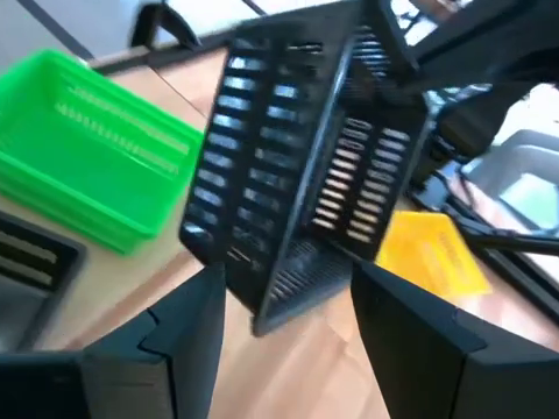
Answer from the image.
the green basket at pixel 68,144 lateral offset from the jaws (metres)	0.170 to the left
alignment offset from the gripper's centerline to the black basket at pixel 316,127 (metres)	0.007 to the right, then 0.042 up
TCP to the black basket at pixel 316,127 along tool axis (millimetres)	13
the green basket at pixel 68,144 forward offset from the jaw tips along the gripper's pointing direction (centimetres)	22.5
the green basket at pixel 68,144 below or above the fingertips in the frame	above
